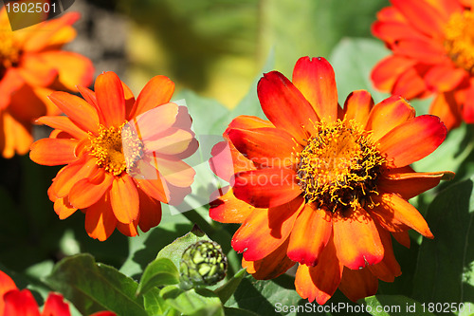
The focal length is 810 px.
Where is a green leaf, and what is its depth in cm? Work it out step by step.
Pixel: (181, 245)
Endpoints: (156, 258), (202, 231)
Size in pixels = sqrt((202 - 156)^2 + (258 - 231)^2) = 53 px
Physical size: about 1.2 cm
Distance from the camera = focal length * physical size / size in pixels = 810 * 1.2 / 53 = 18.3 cm
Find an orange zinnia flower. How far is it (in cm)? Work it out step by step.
Pixel: (323, 182)
Endpoints: (316, 300), (331, 66)
Size in pixels = sqrt((331 - 316)^2 + (300 - 66)^2) = 234 px
Physical size: about 5.2 cm
Distance from the camera = focal length * physical size / size in pixels = 810 * 5.2 / 234 = 18.0 cm
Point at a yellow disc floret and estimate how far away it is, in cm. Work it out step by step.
Pixel: (339, 166)
Endpoints: (330, 210), (349, 120)
Size in pixels = sqrt((349 - 330)^2 + (210 - 120)^2) = 92 px
Physical size: about 2.0 cm
Distance from the camera = focal length * physical size / size in pixels = 810 * 2.0 / 92 = 17.6 cm
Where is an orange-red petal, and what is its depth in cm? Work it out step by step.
Pixel: (265, 230)
Endpoints: (238, 251), (302, 201)
Size in pixels = sqrt((302 - 238)^2 + (251 - 201)^2) = 81 px
Physical size: about 1.8 cm
Distance from the camera = focal length * physical size / size in pixels = 810 * 1.8 / 81 = 18.0 cm
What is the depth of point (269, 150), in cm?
17.8
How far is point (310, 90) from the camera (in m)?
0.185
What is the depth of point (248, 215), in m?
0.179
